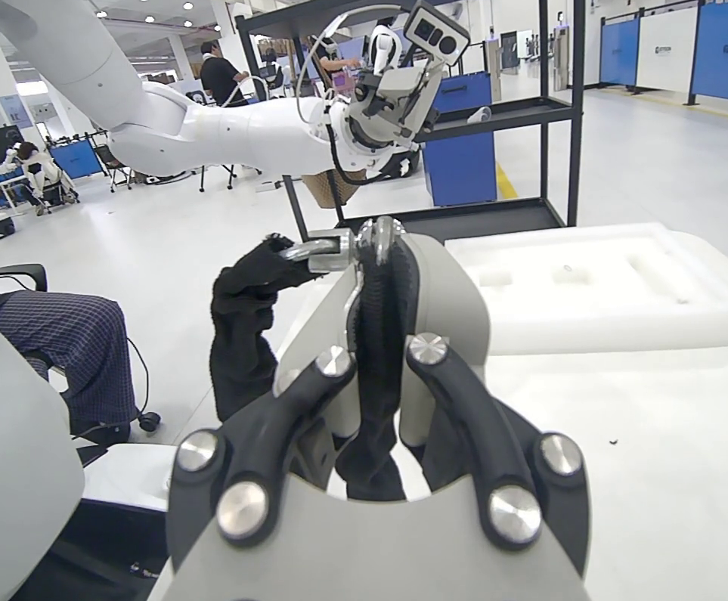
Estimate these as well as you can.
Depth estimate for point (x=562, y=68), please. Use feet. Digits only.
12.3

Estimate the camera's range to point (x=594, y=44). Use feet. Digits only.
12.5

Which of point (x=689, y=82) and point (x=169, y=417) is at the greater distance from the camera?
point (x=689, y=82)

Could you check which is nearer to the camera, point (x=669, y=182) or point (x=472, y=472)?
point (x=472, y=472)

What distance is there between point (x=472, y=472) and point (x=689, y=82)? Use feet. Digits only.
15.2

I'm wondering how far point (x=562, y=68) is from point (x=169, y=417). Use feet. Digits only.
16.0

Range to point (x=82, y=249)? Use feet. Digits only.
9.5

